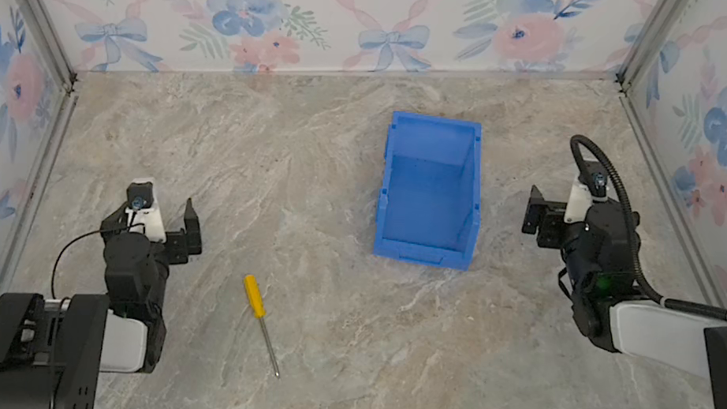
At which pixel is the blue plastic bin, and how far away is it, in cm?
(432, 177), 106.4 cm
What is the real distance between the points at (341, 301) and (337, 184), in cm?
21.9
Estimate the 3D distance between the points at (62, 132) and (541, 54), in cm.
98.2
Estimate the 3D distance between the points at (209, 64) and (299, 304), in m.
0.56
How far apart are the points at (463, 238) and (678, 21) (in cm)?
59.8
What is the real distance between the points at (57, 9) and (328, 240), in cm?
67.9
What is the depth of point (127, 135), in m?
1.13
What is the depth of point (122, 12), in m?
1.15
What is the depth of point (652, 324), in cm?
60.4
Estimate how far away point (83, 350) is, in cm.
47.9
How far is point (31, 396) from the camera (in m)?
0.45
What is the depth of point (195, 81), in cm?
122.1
